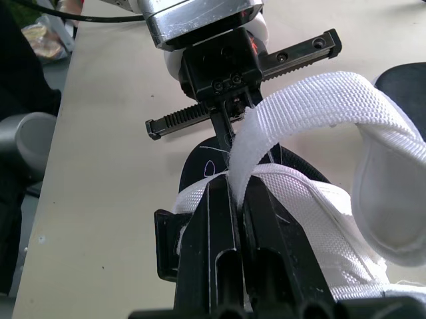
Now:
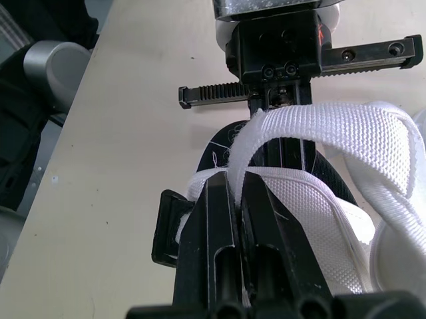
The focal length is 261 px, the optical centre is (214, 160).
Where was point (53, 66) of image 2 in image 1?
[22, 137]
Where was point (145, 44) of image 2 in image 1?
[105, 95]
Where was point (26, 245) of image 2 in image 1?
[22, 316]
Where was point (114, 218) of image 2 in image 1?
[109, 262]
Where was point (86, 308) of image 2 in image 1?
out of view
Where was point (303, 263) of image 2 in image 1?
on the gripper
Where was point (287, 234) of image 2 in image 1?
on the gripper
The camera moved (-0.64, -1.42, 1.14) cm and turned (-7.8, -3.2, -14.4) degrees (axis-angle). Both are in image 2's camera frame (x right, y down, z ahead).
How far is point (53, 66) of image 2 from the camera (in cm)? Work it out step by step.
In image 1: (22, 137)
Lens distortion: small
Without the rotation = (22, 137) rotated by (7.8, 3.2, 14.4) degrees = (54, 57)
Shift in y = 57 - 66 = -9 px, too small to triangulate
Estimated depth ≈ 30.6 cm
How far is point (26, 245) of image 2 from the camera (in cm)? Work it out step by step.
In image 1: (22, 316)
Lens distortion: small
Without the rotation = (22, 316) rotated by (7.8, 3.2, 14.4) degrees = (28, 222)
Shift in y = 222 - 245 = -23 px
Pixels from centre = 222 - 160 = 62 px
Depth = (focal length * move down - pixels from centre * move ahead) / shift = (261 * (-1.42) - 62 * 1.14) / (-23) = (-370.62 - 70.68) / (-23) = -441.3 / (-23) = 19.2 cm
